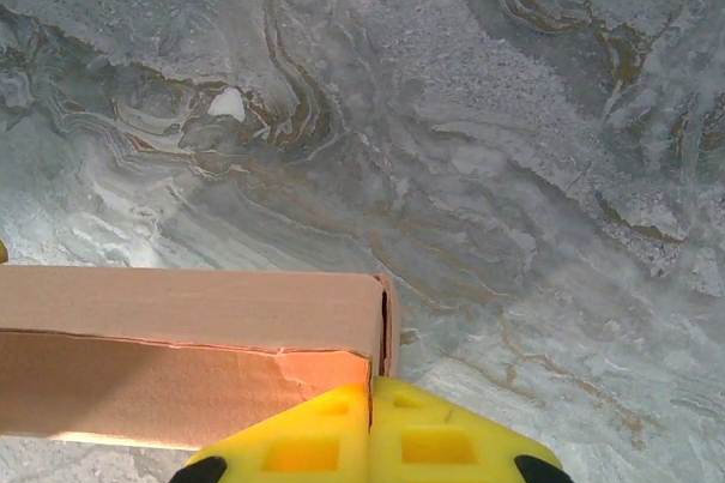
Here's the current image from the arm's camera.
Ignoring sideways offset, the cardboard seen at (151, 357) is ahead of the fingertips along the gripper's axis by 0.01 metres.
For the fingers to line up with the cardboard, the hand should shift 0.05 metres to the left.
